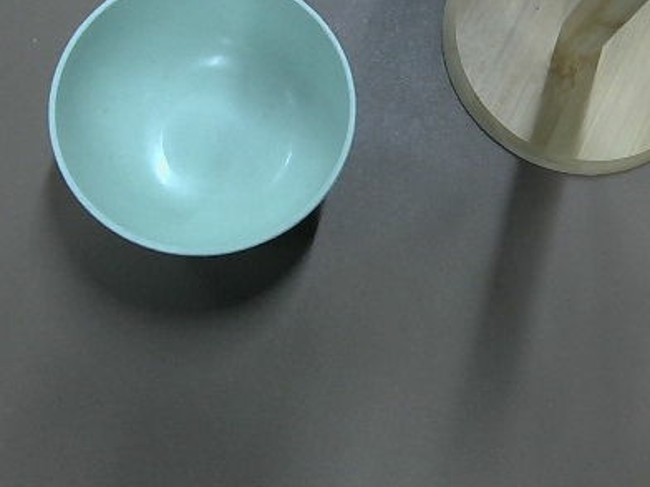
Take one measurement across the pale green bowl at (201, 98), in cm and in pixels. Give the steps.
Actual size ≈ 13.3 cm
Opposite edges: (48, 110), (354, 110)
Size in the image = 354 − 48 = 306 px
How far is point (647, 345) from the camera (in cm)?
38.5
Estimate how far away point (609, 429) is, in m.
0.373
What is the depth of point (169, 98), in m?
0.385
